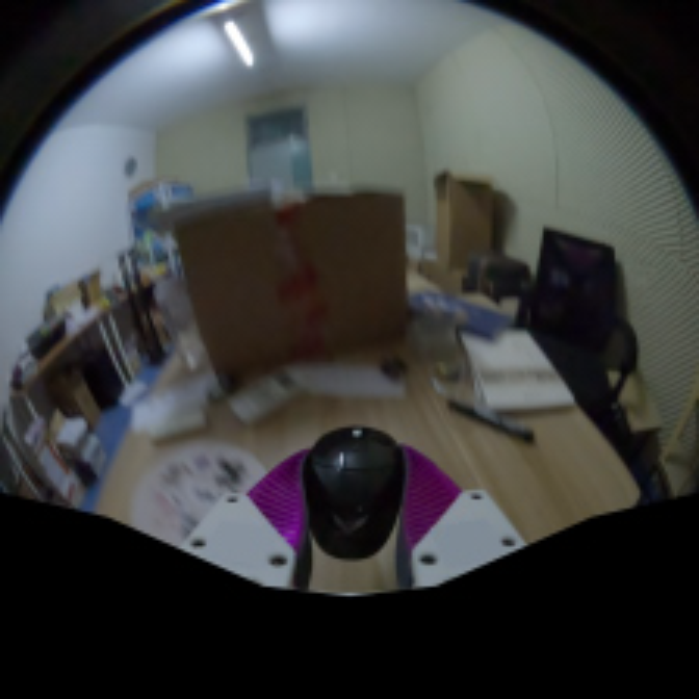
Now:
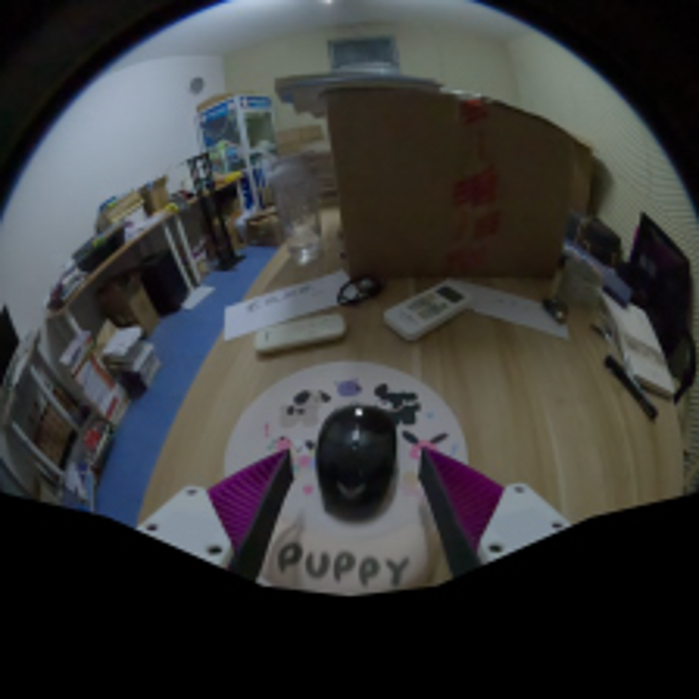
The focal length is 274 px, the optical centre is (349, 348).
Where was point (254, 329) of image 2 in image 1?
[150, 422]
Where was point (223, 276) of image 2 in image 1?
[152, 371]
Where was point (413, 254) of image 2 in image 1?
[260, 351]
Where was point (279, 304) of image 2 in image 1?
[167, 401]
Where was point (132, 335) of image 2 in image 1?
[79, 426]
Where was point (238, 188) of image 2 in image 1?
[160, 286]
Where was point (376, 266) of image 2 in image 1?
[234, 366]
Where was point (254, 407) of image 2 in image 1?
[146, 477]
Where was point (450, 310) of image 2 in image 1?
[284, 397]
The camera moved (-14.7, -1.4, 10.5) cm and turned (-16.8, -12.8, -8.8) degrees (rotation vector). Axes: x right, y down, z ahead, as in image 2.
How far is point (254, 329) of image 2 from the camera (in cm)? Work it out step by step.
Match in image 1: (150, 422)
Lens distortion: too large to triangulate
Depth by eye ≈ 39.3 cm
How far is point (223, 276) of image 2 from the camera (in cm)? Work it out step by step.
Match in image 1: (152, 371)
Lens distortion: too large to triangulate
Depth by eye ≈ 218.2 cm
